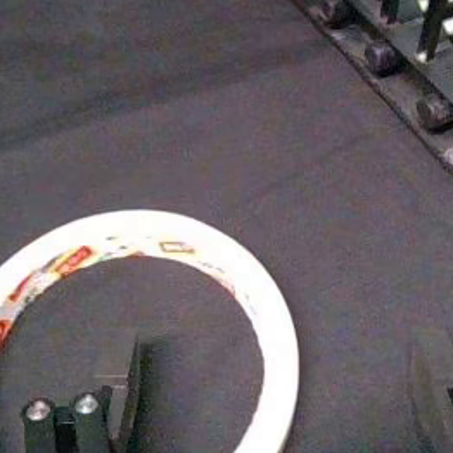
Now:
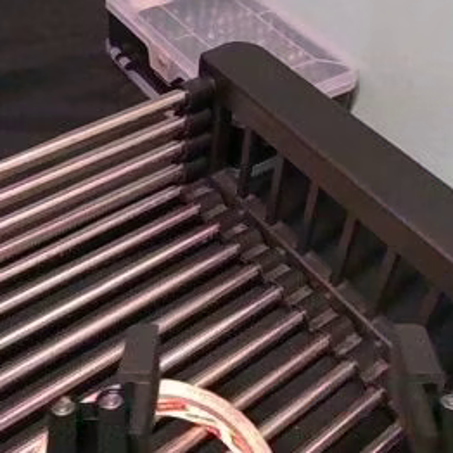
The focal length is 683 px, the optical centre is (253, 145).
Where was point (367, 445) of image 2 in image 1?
out of view
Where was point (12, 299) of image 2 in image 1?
out of view
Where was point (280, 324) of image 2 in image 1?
out of view
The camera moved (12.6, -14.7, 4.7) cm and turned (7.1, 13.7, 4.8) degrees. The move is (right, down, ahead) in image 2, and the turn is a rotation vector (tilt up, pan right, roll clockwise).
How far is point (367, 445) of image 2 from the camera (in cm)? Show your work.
Same point in image 1: out of view, so can't triangulate
Depth ≈ 27.6 cm
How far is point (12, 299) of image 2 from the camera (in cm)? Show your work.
Same point in image 1: out of view, so can't triangulate
Depth ≈ 30.4 cm
